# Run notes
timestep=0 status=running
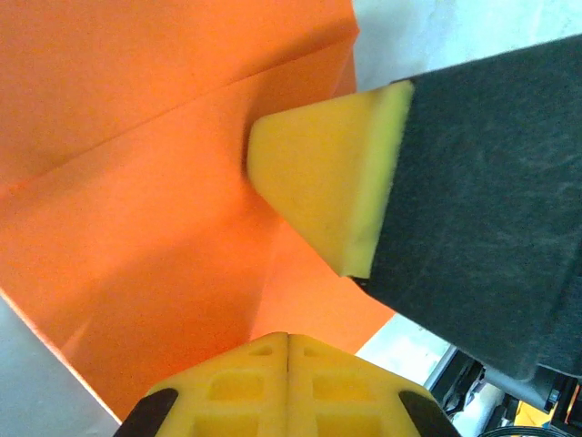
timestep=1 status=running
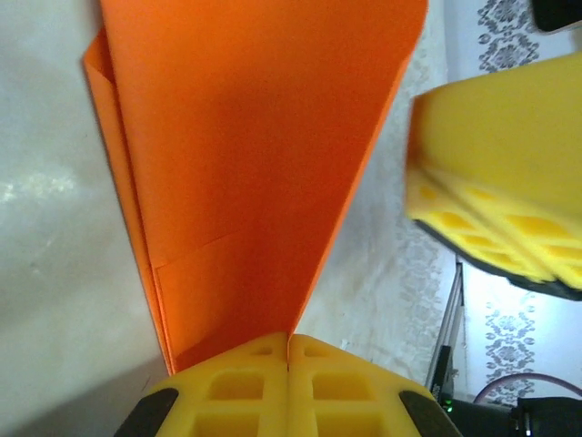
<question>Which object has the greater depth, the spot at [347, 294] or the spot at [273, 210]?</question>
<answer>The spot at [347, 294].</answer>
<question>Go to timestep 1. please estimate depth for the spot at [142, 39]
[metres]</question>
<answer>Around 0.067 metres.</answer>
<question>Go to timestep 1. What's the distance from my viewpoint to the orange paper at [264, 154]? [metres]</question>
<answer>Around 0.091 metres.</answer>
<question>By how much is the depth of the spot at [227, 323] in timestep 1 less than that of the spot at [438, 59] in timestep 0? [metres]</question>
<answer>0.046 metres.</answer>
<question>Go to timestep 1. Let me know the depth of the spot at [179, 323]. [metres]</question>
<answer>Around 0.082 metres.</answer>
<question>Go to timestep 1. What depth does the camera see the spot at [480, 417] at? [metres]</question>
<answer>Around 0.332 metres.</answer>
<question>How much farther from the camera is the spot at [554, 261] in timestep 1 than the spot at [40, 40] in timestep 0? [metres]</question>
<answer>0.026 metres.</answer>
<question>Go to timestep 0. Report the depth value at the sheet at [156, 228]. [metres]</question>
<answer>Around 0.074 metres.</answer>
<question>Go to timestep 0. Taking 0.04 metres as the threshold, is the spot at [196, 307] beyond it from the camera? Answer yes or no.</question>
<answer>Yes.</answer>
